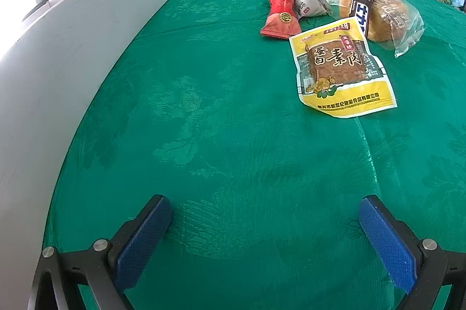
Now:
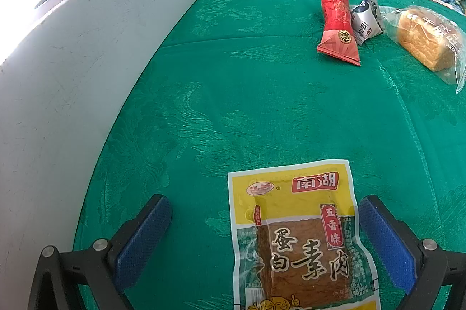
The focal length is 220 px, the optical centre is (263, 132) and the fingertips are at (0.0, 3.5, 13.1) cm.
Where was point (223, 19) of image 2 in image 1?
[186, 14]
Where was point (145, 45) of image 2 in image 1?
[119, 38]
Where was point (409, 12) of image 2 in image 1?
out of view
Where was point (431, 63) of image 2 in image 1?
[371, 34]
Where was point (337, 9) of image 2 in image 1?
out of view
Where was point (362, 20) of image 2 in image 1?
[300, 1]
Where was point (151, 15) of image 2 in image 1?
[124, 15]
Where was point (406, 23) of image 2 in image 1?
[345, 0]
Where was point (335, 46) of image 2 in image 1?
[277, 27]
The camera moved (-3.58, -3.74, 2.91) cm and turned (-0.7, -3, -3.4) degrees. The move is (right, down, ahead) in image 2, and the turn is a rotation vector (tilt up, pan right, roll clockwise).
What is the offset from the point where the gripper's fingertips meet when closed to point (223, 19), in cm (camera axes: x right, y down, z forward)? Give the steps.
In image 1: (186, 14)
Lens distortion: too large to triangulate
Depth ~ 22.9 cm
Right of the camera ~ -4.6 cm
Down from the camera ~ -13.3 cm
From the fingertips = (right, down, depth) - fingertips = (-4.6, -13.3, 22.9) - (0.0, 3.5, 13.1) = (-4.6, -16.8, 9.8) cm
Between the fingers? no
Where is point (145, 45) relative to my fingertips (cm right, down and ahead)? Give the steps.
In image 1: (119, 38)
Lens distortion: too large to triangulate
Depth ~ 17.0 cm
Right of the camera ~ -10.8 cm
Down from the camera ~ -8.0 cm
From the fingertips = (right, down, depth) - fingertips = (-10.8, -8.0, 17.0) - (0.0, 3.5, 13.1) = (-10.8, -11.5, 3.9) cm
Between the fingers? no
